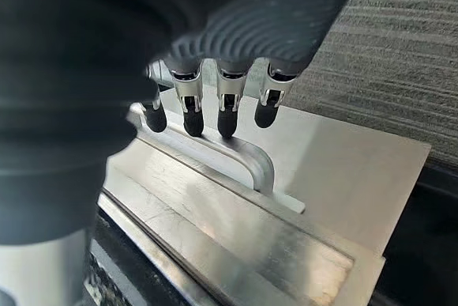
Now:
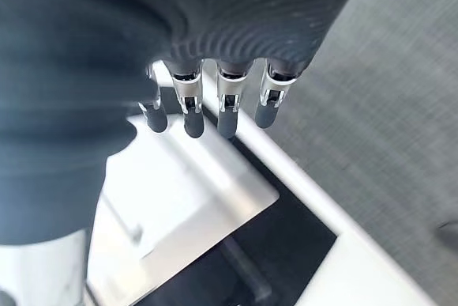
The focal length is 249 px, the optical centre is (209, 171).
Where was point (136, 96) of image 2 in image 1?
on the gripper
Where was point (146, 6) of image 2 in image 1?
on the gripper
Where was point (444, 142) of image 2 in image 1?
out of view
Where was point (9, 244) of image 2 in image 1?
on the gripper
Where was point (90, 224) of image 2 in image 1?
on the gripper
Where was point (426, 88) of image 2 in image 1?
out of view
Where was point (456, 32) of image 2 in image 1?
out of view
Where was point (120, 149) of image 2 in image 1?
on the gripper
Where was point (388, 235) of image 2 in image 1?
out of view
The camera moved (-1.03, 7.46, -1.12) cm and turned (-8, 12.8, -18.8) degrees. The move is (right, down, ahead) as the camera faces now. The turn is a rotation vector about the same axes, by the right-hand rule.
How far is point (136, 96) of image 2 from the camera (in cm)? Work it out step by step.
In image 1: it moves with the camera, so can't triangulate
Estimated depth ≈ 5.5 cm
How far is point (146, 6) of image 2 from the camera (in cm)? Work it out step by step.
In image 1: it moves with the camera, so can't triangulate
Estimated depth ≈ 4.4 cm
